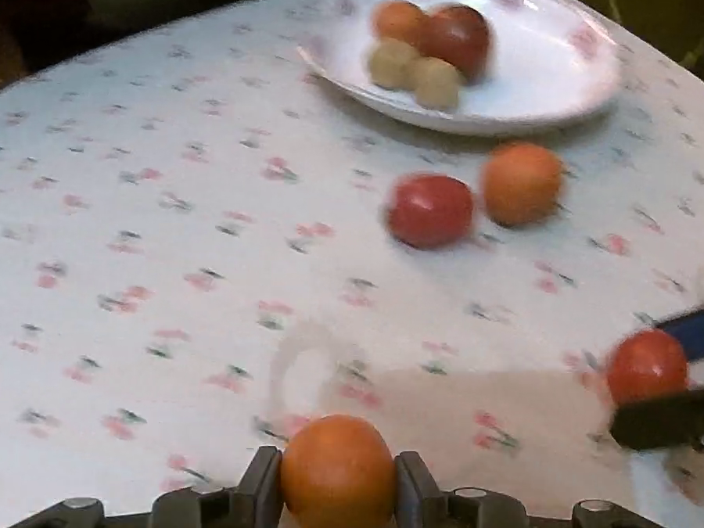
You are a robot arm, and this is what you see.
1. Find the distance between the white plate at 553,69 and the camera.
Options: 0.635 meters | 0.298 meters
0.298 meters
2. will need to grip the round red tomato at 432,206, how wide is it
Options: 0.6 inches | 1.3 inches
1.3 inches
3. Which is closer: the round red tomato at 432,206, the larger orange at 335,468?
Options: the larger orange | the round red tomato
the larger orange
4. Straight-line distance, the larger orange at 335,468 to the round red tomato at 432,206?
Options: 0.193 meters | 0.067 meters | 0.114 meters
0.114 meters
